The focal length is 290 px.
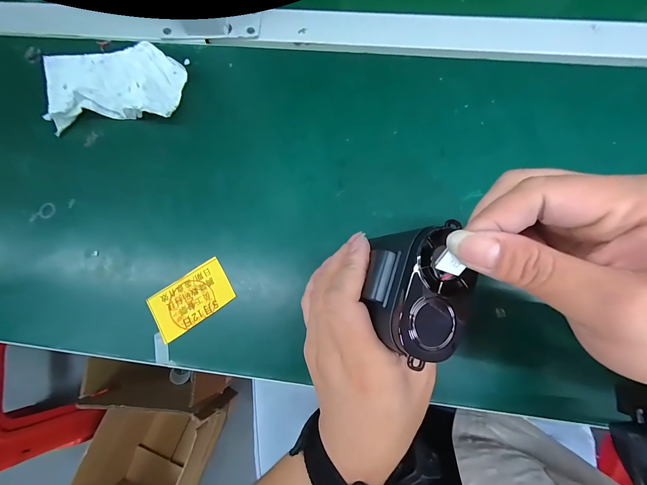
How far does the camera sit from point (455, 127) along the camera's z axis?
0.844 feet

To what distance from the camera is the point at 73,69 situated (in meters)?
0.274

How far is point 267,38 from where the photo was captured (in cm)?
28.3

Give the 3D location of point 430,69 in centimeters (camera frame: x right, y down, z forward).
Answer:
(9.8, -16.0, 27.0)

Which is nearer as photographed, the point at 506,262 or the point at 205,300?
the point at 506,262

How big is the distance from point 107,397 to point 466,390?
0.858 meters

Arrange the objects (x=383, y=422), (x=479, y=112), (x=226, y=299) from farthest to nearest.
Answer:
(x=479, y=112)
(x=226, y=299)
(x=383, y=422)

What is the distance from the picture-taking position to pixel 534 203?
120mm

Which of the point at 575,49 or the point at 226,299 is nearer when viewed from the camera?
the point at 226,299

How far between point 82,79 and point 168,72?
0.088 metres

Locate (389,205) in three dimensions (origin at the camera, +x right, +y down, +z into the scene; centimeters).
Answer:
(5.5, -3.1, 24.6)

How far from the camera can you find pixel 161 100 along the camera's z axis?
0.261 meters

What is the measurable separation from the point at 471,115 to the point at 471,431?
27.8 centimetres

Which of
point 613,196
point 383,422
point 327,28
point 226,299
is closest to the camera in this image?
point 613,196

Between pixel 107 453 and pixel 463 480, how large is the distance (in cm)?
93.7

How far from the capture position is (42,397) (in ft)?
3.074

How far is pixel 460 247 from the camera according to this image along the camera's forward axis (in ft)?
0.421

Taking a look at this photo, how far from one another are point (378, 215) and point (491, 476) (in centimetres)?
19.6

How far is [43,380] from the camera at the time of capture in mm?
912

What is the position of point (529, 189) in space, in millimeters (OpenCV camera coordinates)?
(86, -22, 122)

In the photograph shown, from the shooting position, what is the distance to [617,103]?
0.829 ft

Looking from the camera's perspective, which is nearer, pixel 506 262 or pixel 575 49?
pixel 506 262

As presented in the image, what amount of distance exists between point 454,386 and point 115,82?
0.393 m
